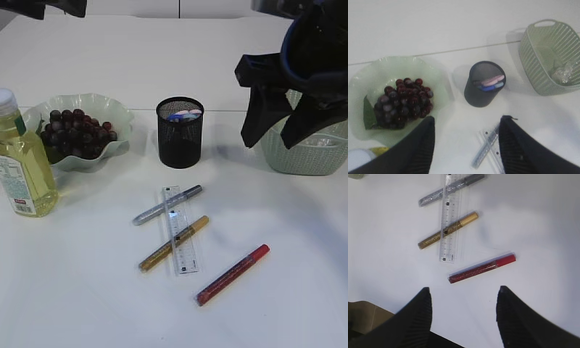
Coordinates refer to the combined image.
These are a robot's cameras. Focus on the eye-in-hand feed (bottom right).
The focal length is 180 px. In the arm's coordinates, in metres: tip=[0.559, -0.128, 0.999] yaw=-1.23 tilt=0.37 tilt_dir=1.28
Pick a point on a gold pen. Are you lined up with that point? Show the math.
Gold pen: pixel (447, 230)
Spot straight below the gripper: (495, 244)
Gap right in the image ~ -0.085 m
Gap up in the image ~ 0.025 m
Image right, in the arm's axes = (cos(yaw), sin(yaw)) = (cos(-1.23), sin(-1.23)) = (0.334, -0.942)
Image up, in the arm's axes = (-sin(yaw), cos(yaw)) = (0.942, 0.334)
Move = gap right * image right + gap up * image up = -0.085 * (0.334, -0.942) + 0.025 * (0.942, 0.334) = (-0.005, 0.088) m
Goal = tip + move = (0.559, -0.128) + (-0.005, 0.088) = (0.554, -0.040) m
Length of the move = sqrt((-0.005)**2 + 0.088**2) = 0.088 m
Lined up (within 0.02 m)? 0.088 >= 0.02, so no
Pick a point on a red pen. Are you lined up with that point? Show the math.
Red pen: pixel (482, 268)
Spot straight below the gripper: (495, 244)
Gap right in the image ~ -0.020 m
Gap up in the image ~ -0.042 m
Image right, in the arm's axes = (cos(yaw), sin(yaw)) = (cos(-1.23), sin(-1.23)) = (0.334, -0.942)
Image up, in the arm's axes = (-sin(yaw), cos(yaw)) = (0.942, 0.334)
Move = gap right * image right + gap up * image up = -0.020 * (0.334, -0.942) + (-0.042) * (0.942, 0.334) = (-0.046, 0.005) m
Goal = tip + move = (0.559, -0.128) + (-0.046, 0.005) = (0.513, -0.123) m
Length of the move = sqrt((-0.046)**2 + 0.005**2) = 0.046 m
Lined up (within 0.02 m)? 0.046 >= 0.02, so no
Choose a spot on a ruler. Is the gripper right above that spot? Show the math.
Ruler: pixel (450, 221)
Spot straight below the gripper: (495, 244)
Gap right in the image ~ -0.080 m
Gap up in the image ~ 0.040 m
Image right, in the arm's axes = (cos(yaw), sin(yaw)) = (cos(-1.23), sin(-1.23)) = (0.334, -0.942)
Image up, in the arm's axes = (-sin(yaw), cos(yaw)) = (0.942, 0.334)
Move = gap right * image right + gap up * image up = -0.080 * (0.334, -0.942) + 0.040 * (0.942, 0.334) = (0.011, 0.089) m
Goal = tip + move = (0.559, -0.128) + (0.011, 0.089) = (0.570, -0.039) m
Length of the move = sqrt(0.011**2 + 0.089**2) = 0.090 m
Lined up (within 0.02 m)? 0.090 >= 0.02, so no
